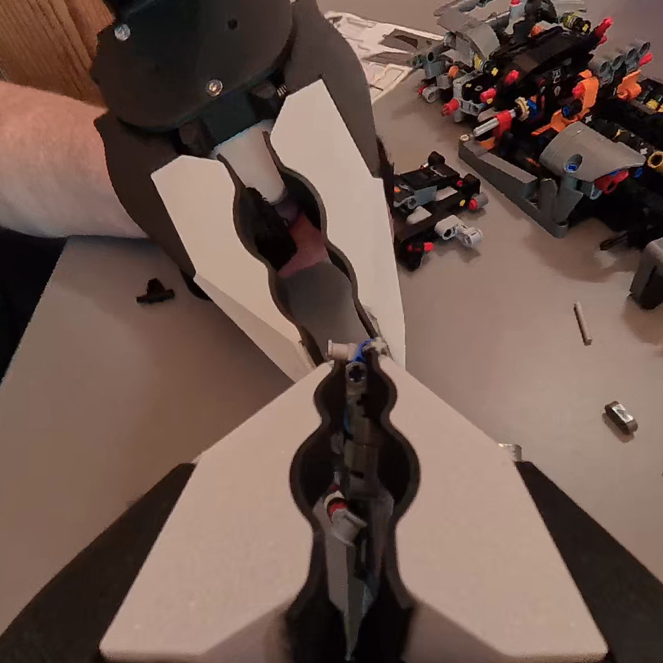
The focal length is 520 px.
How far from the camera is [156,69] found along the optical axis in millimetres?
199

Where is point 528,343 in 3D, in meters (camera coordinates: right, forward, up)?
(0.097, 0.250, -0.009)

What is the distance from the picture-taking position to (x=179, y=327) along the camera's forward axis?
31.5cm

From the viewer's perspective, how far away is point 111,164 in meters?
0.198

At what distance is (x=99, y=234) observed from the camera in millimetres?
386

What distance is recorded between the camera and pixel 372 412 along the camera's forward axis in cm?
13.0

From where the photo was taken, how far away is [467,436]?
9.8cm

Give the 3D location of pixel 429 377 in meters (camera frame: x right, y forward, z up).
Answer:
(0.048, 0.251, -0.025)

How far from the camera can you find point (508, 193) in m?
0.318

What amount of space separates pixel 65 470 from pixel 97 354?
7.7 cm

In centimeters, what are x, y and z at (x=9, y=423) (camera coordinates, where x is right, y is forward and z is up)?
(-18.2, 29.7, -5.6)

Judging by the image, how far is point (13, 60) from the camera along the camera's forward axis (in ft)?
2.525

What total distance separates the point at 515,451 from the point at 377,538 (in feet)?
0.291

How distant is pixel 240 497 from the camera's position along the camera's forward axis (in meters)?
0.084
